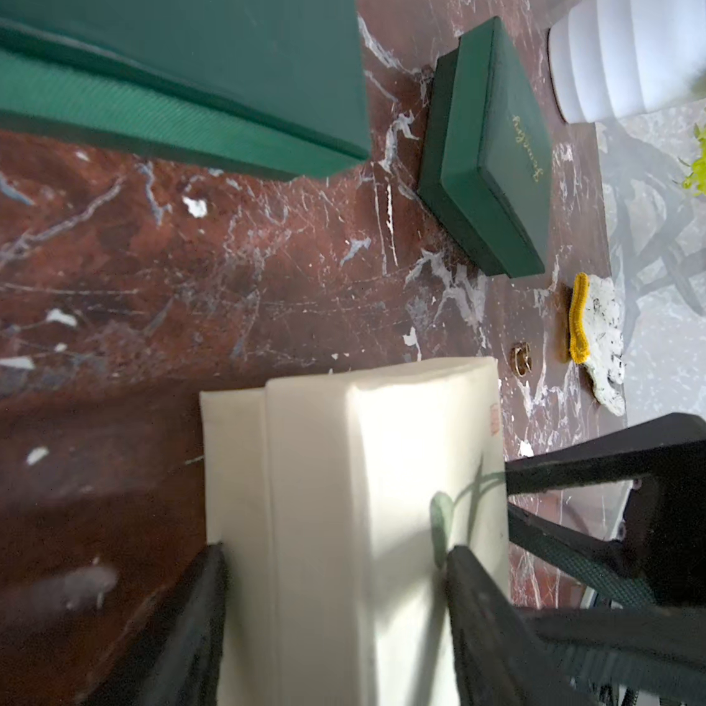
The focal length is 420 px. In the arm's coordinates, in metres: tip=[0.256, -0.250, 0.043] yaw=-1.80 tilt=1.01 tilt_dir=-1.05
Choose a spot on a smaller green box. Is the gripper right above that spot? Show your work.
Smaller green box: pixel (486, 150)
Going straight down, the gripper lands at: (341, 568)
Error right in the image ≈ 0.085 m
Error up in the image ≈ 0.130 m
Image right, in the arm's axes = (cos(yaw), sin(yaw)) = (cos(-1.80), sin(-1.80)) = (-0.227, -0.974)
Image up, in the arm's axes = (-sin(yaw), cos(yaw)) = (0.974, -0.227)
Move = error right · image right + error up · image up = 0.085 · (-0.227, -0.974) + 0.130 · (0.974, -0.227) = (0.107, -0.112) m
New position = tip + move = (0.256, -0.250) + (0.107, -0.112) = (0.363, -0.362) m
Length of the move = √(0.107² + (-0.112)²) = 0.155 m
Lined up (within 0.02 m)? 0.155 ≥ 0.02, so no
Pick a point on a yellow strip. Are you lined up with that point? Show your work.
Yellow strip: pixel (582, 352)
Going straight down, the gripper lands at: (341, 568)
Error right in the image ≈ 0.350 m
Error up in the image ≈ 0.072 m
Image right, in the arm's axes = (cos(yaw), sin(yaw)) = (cos(-1.80), sin(-1.80)) = (-0.227, -0.974)
Image up, in the arm's axes = (-sin(yaw), cos(yaw)) = (0.974, -0.227)
Move = error right · image right + error up · image up = 0.350 · (-0.227, -0.974) + 0.072 · (0.974, -0.227) = (-0.009, -0.357) m
New position = tip + move = (0.256, -0.250) + (-0.009, -0.357) = (0.247, -0.607) m
Length of the move = √((-0.009)² + (-0.357)²) = 0.357 m
Lined up (within 0.02 m)? 0.357 ≥ 0.02, so no
